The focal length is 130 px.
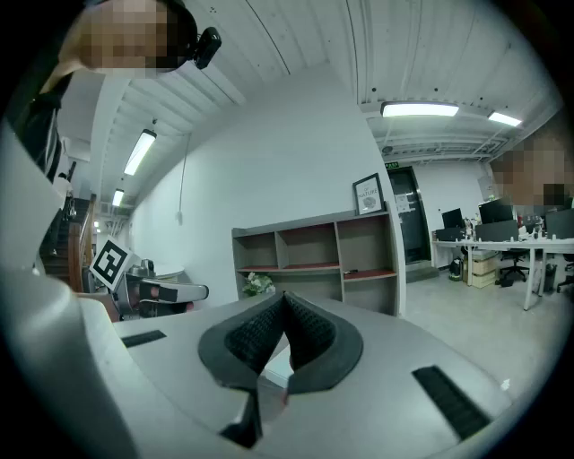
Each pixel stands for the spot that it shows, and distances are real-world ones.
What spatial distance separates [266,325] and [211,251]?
1202mm

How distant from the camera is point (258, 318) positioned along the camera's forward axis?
0.067 meters

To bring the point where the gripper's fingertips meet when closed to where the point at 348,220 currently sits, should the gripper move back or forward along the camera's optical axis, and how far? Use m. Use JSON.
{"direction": "forward", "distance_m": 0.507}

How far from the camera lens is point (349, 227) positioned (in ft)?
2.277

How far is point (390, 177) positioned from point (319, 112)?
3.223 m

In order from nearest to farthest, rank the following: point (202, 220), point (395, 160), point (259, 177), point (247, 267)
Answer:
point (247, 267) < point (259, 177) < point (202, 220) < point (395, 160)

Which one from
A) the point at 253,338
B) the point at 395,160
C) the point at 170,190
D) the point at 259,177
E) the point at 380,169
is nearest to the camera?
the point at 253,338

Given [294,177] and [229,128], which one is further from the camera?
[229,128]

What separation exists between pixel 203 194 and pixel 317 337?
1.460 metres

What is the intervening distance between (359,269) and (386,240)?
0.206 meters

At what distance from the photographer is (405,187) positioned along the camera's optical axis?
274.6 cm

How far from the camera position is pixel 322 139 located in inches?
31.11

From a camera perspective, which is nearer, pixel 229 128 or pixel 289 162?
pixel 289 162

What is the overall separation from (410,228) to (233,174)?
383.2 centimetres

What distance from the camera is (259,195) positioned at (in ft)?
3.040

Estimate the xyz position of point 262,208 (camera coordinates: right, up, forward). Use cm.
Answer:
(-17.4, 12.6, 90.9)

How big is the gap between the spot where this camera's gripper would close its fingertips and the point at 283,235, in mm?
691

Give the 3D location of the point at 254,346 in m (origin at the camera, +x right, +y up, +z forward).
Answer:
(-0.019, -0.068, 0.060)

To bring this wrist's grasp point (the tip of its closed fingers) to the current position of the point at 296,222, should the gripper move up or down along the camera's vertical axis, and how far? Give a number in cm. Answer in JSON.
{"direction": "up", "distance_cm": 7.7}

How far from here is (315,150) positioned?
803 mm

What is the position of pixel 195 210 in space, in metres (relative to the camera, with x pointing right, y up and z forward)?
(-0.944, 0.169, 1.214)

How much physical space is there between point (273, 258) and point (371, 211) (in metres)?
0.627

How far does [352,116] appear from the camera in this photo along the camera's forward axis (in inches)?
28.46

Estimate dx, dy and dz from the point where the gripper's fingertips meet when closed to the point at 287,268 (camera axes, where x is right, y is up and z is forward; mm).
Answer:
(5, -168, 588)

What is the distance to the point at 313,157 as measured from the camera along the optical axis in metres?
0.803

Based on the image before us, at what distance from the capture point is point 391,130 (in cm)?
172.2

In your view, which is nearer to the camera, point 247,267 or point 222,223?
point 247,267
